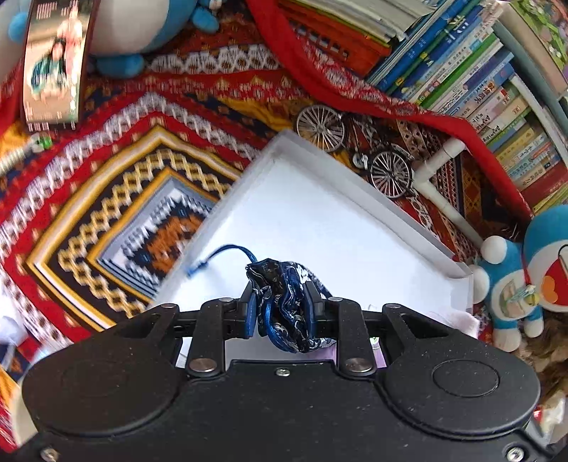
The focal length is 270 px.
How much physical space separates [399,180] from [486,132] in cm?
17.7

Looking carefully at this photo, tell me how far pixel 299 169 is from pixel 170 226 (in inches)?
5.63

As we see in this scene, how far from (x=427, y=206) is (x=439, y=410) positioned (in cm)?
37.7

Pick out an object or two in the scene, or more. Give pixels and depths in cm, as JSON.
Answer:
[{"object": "white tray", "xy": [320, 220], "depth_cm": 25.6}, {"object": "blue pouch", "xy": [284, 306], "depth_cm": 12.8}]

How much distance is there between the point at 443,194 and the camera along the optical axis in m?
0.378

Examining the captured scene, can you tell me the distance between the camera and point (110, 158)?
0.650ft

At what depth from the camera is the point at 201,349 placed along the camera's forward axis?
6.7cm

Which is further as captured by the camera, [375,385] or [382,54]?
[382,54]

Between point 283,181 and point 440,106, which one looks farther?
point 440,106

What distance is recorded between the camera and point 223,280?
0.196 metres

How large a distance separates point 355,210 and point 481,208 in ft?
0.890

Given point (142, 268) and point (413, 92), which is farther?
point (413, 92)

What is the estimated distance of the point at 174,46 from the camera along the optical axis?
27.8 centimetres

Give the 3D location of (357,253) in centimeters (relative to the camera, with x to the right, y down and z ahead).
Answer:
(7.5, 2.9, 25.8)

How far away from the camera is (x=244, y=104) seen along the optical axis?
0.302 metres

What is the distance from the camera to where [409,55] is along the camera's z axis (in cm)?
25.2

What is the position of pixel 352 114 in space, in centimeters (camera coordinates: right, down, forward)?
(9.1, -14.2, 31.5)

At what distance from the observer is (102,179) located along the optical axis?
0.615ft
